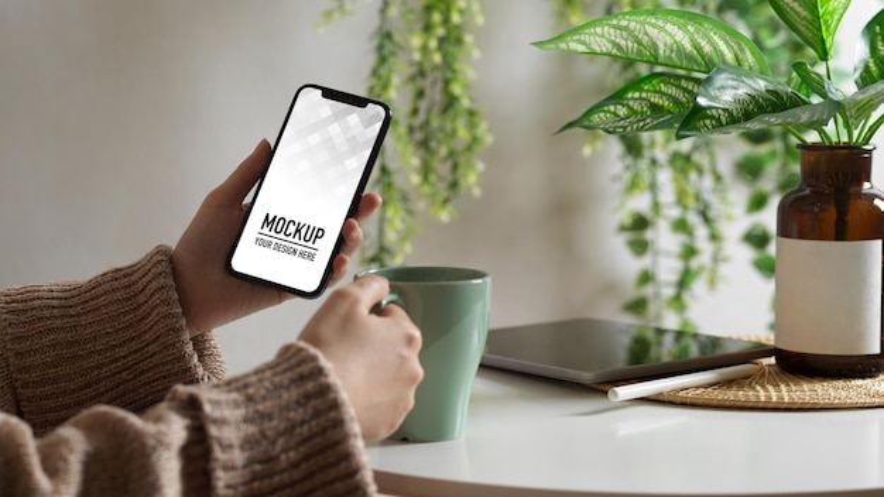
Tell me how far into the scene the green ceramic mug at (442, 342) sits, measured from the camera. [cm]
From the viewpoint of this photo, the green ceramic mug at (442, 342) is 109 cm away.
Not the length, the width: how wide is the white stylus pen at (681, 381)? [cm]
The true width of the white stylus pen at (681, 381) is 1 cm.
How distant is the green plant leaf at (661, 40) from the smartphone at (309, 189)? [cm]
A straight line from the smartphone at (309, 189) to the green plant leaf at (661, 40) would be 29 cm long.
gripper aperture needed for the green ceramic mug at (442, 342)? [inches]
The green ceramic mug at (442, 342) has a width of 3 in.
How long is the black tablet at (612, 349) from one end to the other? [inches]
Based on the photo, the length of the black tablet at (612, 349) is estimated at 9 in.
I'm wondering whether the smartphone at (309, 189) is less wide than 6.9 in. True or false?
True
